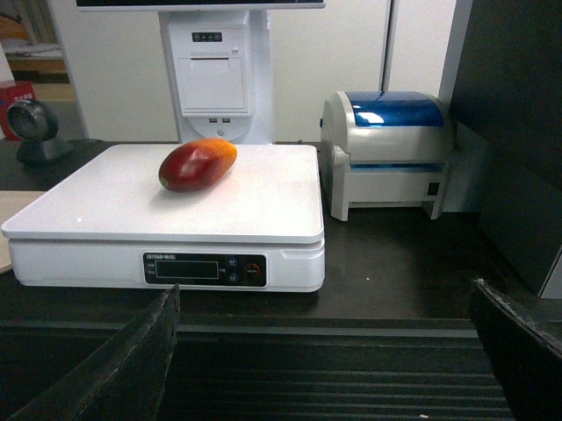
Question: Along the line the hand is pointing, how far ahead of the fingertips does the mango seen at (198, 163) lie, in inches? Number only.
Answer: 12.5

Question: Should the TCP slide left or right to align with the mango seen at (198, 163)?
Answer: left

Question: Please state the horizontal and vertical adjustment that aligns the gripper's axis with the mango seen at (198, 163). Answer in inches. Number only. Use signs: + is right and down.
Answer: [-4.7, 3.3]

